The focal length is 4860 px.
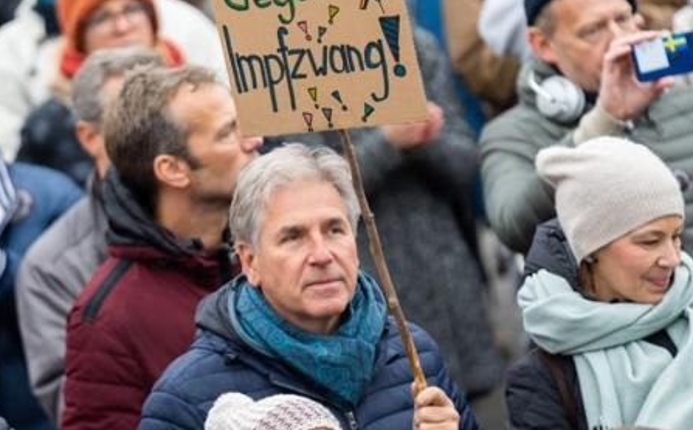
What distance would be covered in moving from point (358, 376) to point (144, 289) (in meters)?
1.73

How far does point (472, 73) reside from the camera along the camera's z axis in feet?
61.2

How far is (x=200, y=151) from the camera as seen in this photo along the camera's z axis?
1434cm

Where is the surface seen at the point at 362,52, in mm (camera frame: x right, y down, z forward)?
(39, -412, 12294)

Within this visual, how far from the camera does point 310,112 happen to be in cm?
1242

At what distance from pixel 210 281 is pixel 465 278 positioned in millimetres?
2822

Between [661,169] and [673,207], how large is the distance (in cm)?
13

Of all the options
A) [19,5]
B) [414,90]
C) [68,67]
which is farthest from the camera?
[19,5]

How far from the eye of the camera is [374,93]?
1229cm

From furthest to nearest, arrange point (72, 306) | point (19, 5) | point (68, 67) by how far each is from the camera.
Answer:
point (19, 5)
point (68, 67)
point (72, 306)

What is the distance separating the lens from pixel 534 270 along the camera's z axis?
41.9 ft

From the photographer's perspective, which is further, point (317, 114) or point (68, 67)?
point (68, 67)

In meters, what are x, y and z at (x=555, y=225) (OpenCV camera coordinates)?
(0.56, 0.03, 12.98)

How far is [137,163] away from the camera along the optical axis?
47.3ft

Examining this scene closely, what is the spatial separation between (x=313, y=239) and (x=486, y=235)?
11946mm

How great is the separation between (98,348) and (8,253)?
273 cm

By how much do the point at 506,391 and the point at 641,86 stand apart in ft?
7.37

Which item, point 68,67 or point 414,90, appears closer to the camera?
point 414,90

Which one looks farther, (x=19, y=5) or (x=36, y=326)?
(x=19, y=5)

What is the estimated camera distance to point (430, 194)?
1683 centimetres

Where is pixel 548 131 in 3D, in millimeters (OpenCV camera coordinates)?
(634, -263, 15278)

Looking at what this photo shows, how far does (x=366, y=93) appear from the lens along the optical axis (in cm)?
1229

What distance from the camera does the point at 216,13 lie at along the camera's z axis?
40.9 ft
